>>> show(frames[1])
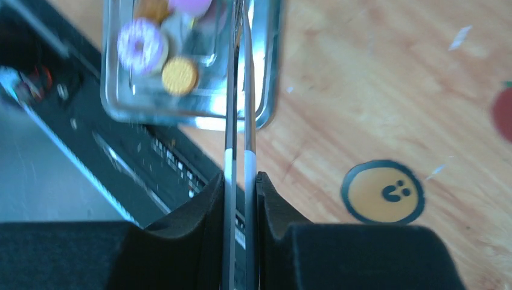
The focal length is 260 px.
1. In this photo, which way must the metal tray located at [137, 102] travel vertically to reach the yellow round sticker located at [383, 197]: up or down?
Down
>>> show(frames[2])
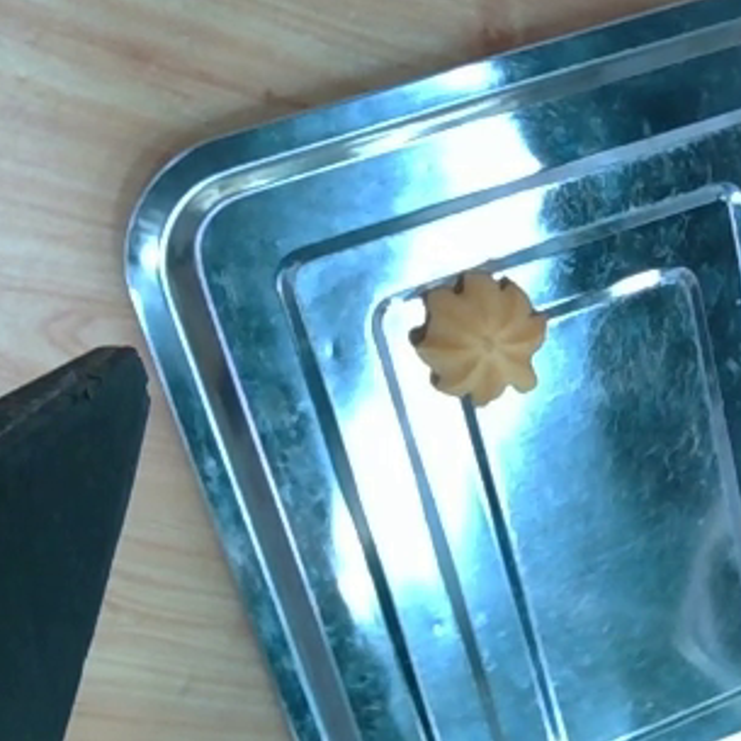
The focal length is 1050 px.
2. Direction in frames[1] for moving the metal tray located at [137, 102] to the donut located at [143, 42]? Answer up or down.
Up
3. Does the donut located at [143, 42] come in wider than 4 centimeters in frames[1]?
Yes
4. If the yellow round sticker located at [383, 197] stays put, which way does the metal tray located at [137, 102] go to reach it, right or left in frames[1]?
Right
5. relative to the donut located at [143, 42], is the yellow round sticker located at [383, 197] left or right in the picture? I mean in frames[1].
Right
